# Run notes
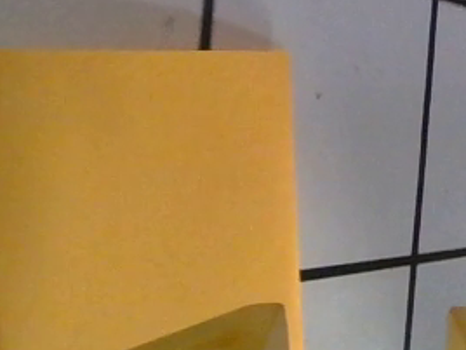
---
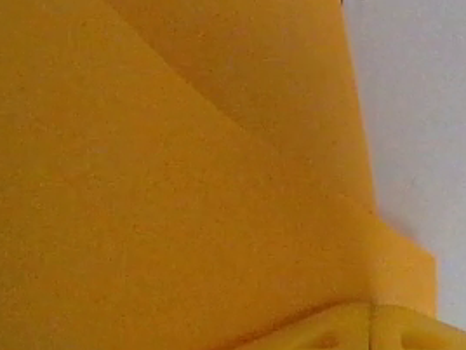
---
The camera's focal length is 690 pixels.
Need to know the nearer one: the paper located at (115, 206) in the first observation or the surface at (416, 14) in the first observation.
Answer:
the paper located at (115, 206) in the first observation
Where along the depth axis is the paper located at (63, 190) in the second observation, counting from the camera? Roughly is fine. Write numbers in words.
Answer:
sixty-six millimetres
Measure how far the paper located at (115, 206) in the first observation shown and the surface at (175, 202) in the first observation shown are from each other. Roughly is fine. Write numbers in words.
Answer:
sixteen millimetres
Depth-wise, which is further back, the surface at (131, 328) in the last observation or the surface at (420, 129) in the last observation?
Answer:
the surface at (420, 129) in the last observation
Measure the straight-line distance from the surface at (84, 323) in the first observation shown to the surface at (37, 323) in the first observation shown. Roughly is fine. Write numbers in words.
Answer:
eleven millimetres
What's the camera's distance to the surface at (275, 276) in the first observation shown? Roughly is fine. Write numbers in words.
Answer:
two hundred six millimetres
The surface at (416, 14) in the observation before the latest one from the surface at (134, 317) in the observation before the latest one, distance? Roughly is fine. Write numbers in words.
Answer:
one hundred forty-one millimetres
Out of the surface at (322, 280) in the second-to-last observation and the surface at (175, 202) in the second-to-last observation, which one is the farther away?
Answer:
the surface at (322, 280) in the second-to-last observation
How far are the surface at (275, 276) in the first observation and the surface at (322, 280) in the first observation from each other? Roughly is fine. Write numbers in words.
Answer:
twenty-eight millimetres
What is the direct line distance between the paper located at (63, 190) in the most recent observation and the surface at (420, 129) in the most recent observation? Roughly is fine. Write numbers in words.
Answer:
fifty-one millimetres
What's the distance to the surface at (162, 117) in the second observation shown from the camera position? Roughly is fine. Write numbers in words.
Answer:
seventy millimetres
